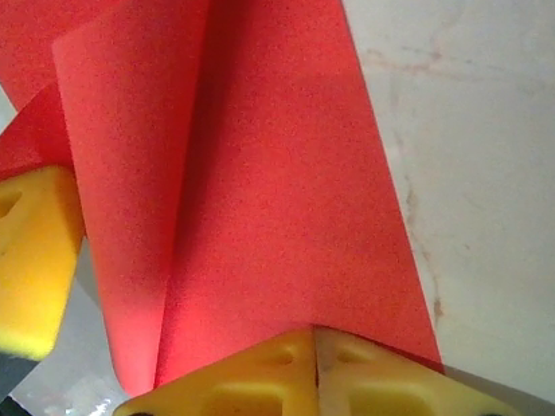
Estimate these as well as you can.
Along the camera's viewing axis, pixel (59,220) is 11 centimeters out.
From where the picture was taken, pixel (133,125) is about 8 centimeters away.
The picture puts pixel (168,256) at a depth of 11 centimeters.
